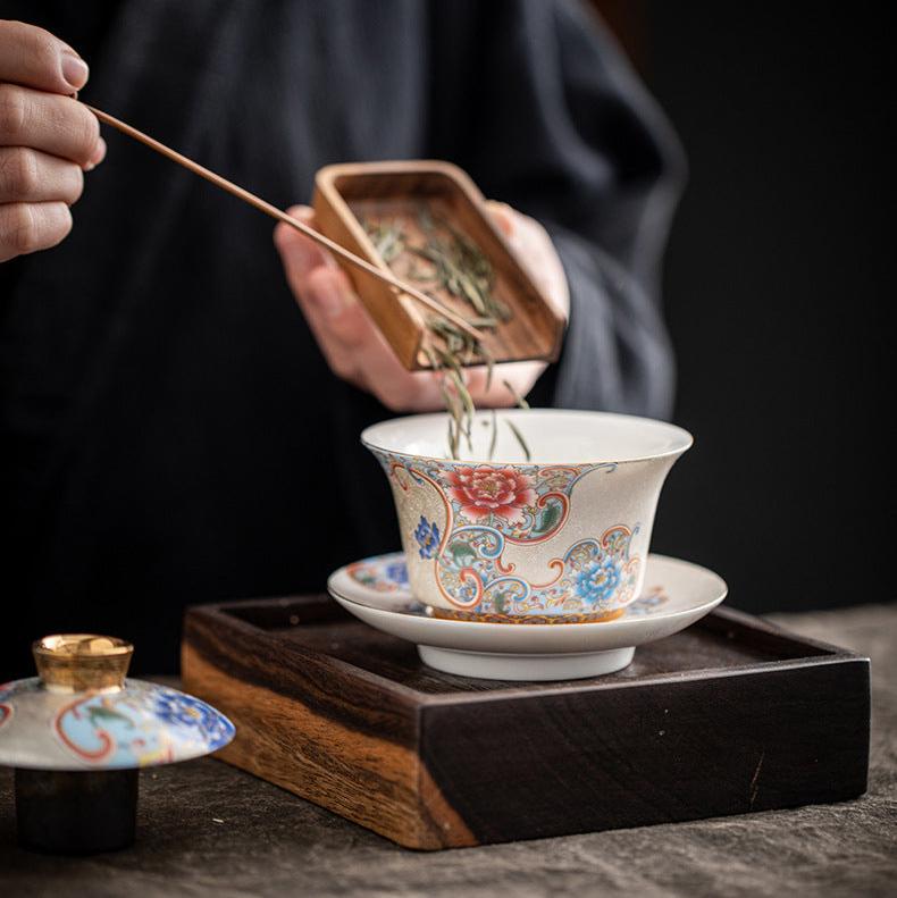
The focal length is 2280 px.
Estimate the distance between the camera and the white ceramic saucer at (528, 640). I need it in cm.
About 65.7 centimetres
